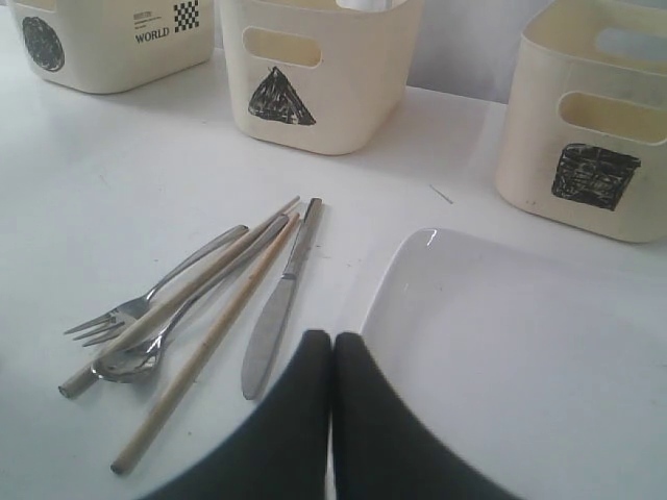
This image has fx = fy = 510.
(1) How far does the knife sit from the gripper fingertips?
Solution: 238 mm
